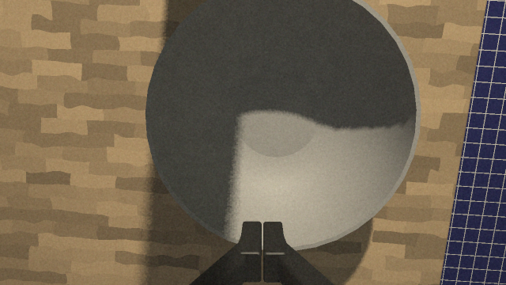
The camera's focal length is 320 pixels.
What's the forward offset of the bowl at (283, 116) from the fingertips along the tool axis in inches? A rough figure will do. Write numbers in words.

Six inches

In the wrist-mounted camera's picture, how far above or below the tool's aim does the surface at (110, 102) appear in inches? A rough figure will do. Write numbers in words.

Two inches up

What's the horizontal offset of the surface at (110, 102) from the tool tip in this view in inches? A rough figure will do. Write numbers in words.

Five inches left

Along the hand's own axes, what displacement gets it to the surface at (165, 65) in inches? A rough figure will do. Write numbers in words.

Three inches left, three inches up, three inches forward

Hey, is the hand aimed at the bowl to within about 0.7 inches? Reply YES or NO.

NO

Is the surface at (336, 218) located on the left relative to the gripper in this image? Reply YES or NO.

NO

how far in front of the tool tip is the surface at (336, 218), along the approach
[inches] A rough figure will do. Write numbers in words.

Four inches

